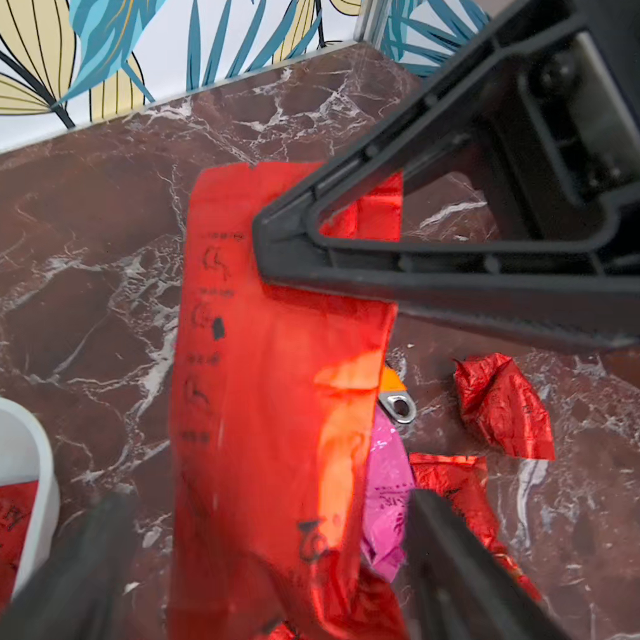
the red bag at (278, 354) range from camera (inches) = 4
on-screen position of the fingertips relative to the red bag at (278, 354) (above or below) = below
